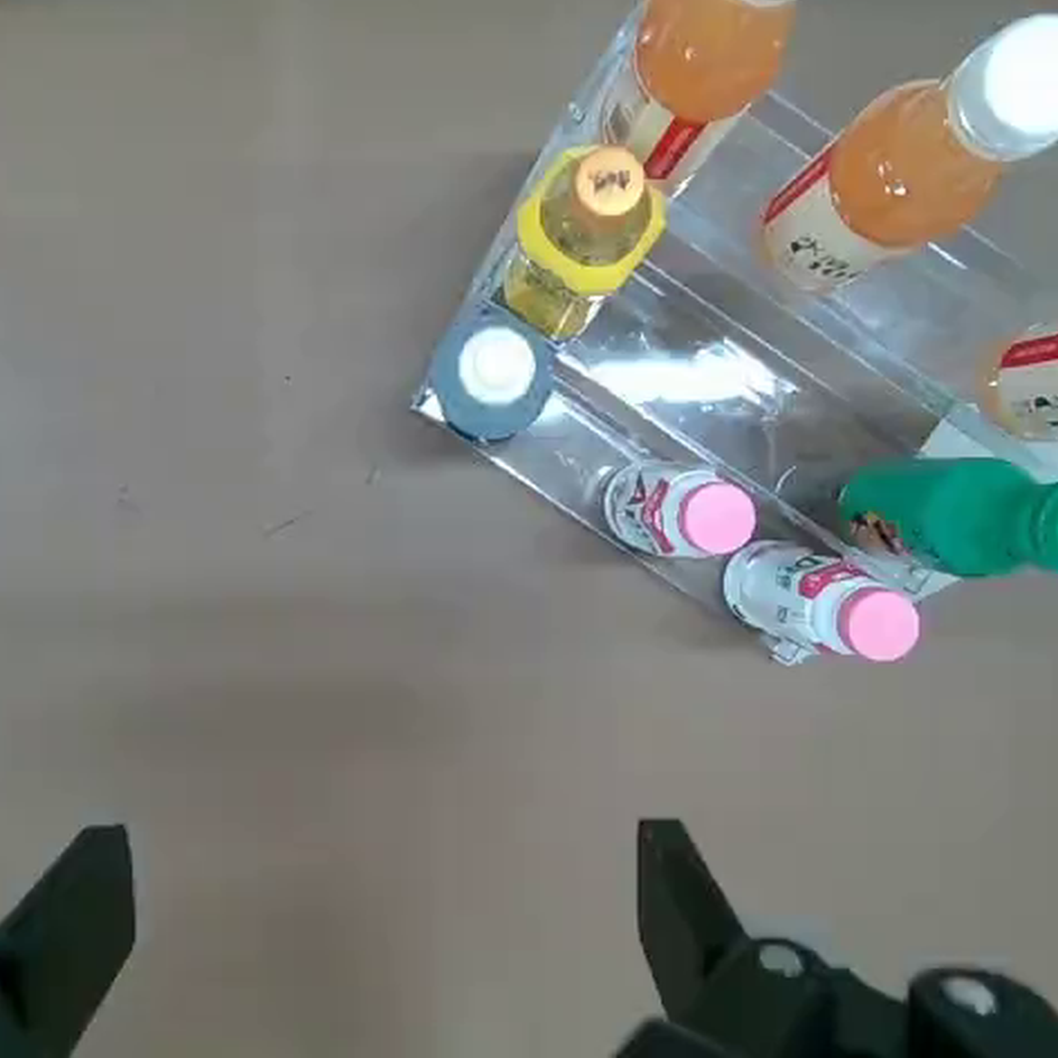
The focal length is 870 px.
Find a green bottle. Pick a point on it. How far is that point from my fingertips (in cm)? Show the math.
Where the fingertips would meet: at (392, 827), depth ≈ 15.6 cm
Green bottle: at (971, 514), depth ≈ 43.6 cm
Ahead = object depth - fingertip depth = 43.6 - 15.6 = 28.0 cm
Right of the fingertips ≈ 27.7 cm
Down from the fingertips ≈ -5.9 cm
Total distance = √(ahead² + right² + down²) = √(28.0² + 27.7² + (-5.9)²) = 39.8 cm
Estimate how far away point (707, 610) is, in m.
0.67
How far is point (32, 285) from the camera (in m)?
0.67
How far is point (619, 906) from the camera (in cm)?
69.0
